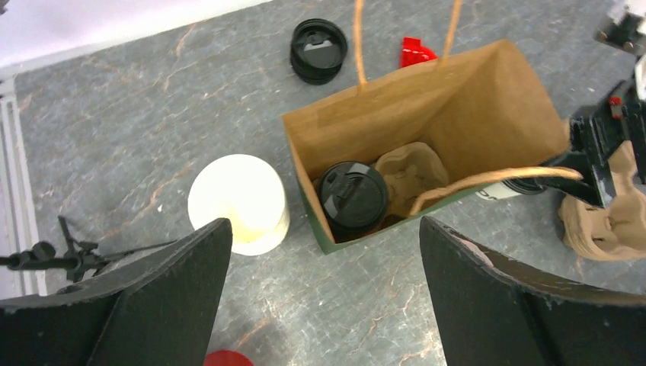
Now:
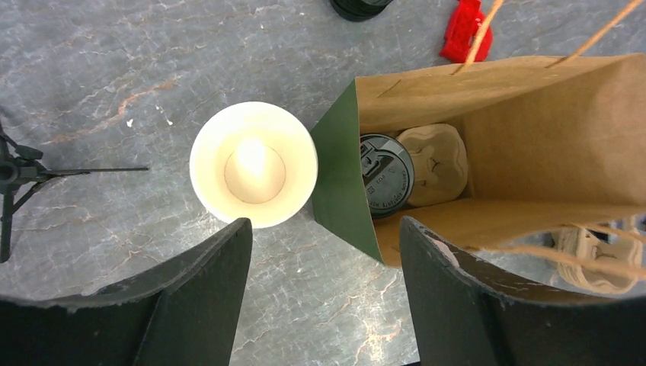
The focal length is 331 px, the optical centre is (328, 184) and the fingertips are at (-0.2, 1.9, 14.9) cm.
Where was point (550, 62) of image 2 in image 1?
[432, 65]
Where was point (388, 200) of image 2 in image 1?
[368, 214]
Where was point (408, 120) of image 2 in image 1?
[373, 145]
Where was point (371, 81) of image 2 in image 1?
[295, 115]
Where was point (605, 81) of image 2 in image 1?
[495, 67]
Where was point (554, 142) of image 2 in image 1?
[488, 125]
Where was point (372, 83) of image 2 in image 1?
[298, 117]
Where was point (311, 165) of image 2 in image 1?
[283, 198]
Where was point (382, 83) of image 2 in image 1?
[306, 115]
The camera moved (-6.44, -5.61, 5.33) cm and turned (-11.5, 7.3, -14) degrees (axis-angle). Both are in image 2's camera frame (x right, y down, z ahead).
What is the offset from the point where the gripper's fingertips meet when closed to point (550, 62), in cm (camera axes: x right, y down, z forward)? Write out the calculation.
In image 1: (432, 65)
Lens distortion: small
Without the rotation = (432, 65) rotated by (11.5, -7.3, 14) degrees = (429, 16)
Shift in x = 429 − 550 = -121 px
Pixels from centre = 429 − 328 = 101 px
Depth = (focal length × move right − pixels from centre × move ahead) / shift = (331 × (-6.44) − 101 × 5.33) / (-121) = (-2131.64 − 538.33) / (-121) = -2669.97 / (-121) = 22.1 cm
Right of the camera ≈ 15.1 cm
Down from the camera ≈ -8.3 cm
From the fingertips = (right, down, depth) − fingertips = (15.1, -8.3, 22.1) − (-0.2, 1.9, 14.9) = (15.3, -10.2, 7.2) cm
Between the fingers? no
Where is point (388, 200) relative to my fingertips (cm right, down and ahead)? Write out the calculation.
In image 1: (368, 214)
Lens distortion: small
Without the rotation = (368, 214) rotated by (11.5, -7.3, 14) degrees = (326, 152)
Shift in x = 326 − 388 = -62 px
Pixels from centre = 326 − 328 = -2 px
Depth = (focal length × move right − pixels from centre × move ahead) / shift = (331 × (-6.44) − (-2) × 5.33) / (-62) = (-2131.64 − (-10.66)) / (-62) = -2120.98 / (-62) = 34.2 cm
Right of the camera = (x − centre x) × depth / focal length = (388 − 328) × 34.2 / 331 = 6.2 cm
Down from the camera = (y − centre y) × depth / focal length = (200 − 184) × 34.2 / 331 = 1.7 cm
From the fingertips = (right, down, depth) − fingertips = (6.2, 1.7, 34.2) − (-0.2, 1.9, 14.9) = (6.4, -0.2, 19.3) cm
Between the fingers? no
